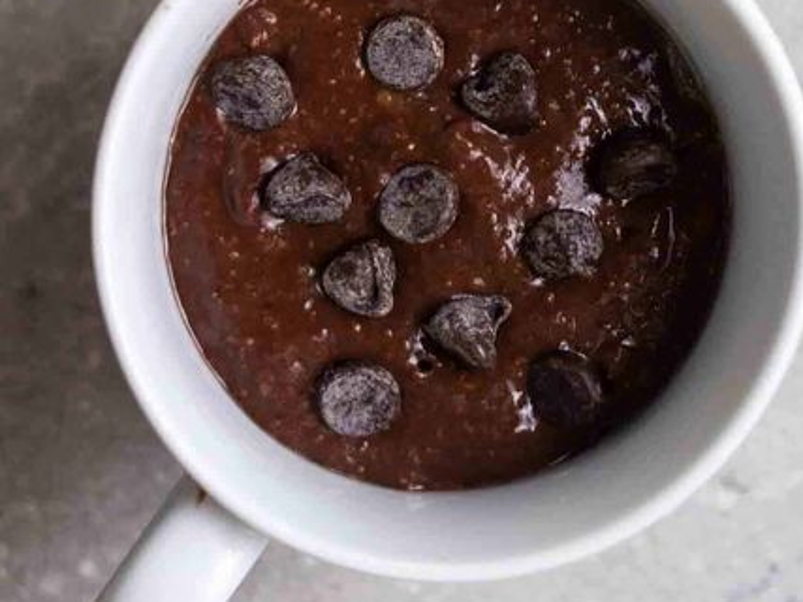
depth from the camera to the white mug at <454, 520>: 33.8 cm.
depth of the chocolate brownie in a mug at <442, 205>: 33.4 cm.
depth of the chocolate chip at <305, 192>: 33.3 cm.
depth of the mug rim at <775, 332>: 32.7 cm.
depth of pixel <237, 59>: 33.8 cm.
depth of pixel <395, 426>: 34.2 cm.
